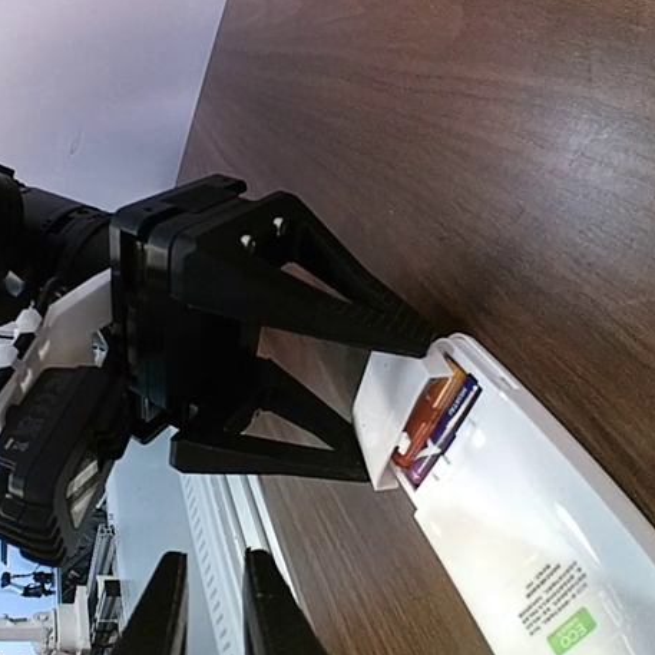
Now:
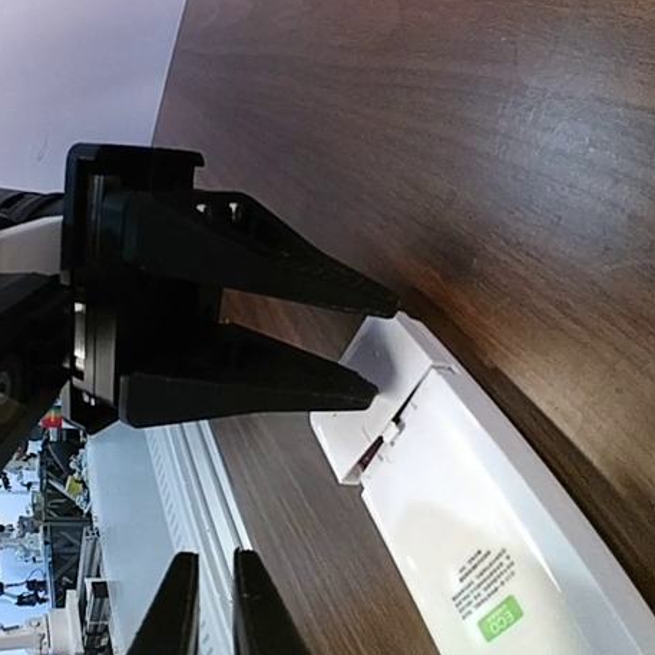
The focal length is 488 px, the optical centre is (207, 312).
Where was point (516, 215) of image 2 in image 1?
[586, 234]
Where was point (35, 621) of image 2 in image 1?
[43, 615]
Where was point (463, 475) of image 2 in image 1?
[527, 496]
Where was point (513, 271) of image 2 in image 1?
[582, 291]
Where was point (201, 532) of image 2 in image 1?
[228, 538]
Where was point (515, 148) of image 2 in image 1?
[587, 166]
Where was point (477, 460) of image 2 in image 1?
[543, 482]
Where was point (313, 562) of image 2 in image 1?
[350, 576]
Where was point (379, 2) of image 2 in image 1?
[441, 7]
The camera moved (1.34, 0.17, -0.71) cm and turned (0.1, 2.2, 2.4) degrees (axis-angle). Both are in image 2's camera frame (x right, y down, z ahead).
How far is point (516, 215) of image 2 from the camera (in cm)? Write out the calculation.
Match in image 1: (586, 234)
Lens distortion: too large to triangulate
Estimated depth ≈ 11.9 cm
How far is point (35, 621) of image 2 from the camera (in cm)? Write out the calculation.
Match in image 1: (43, 615)
Lens distortion: too large to triangulate
Estimated depth ≈ 84.1 cm
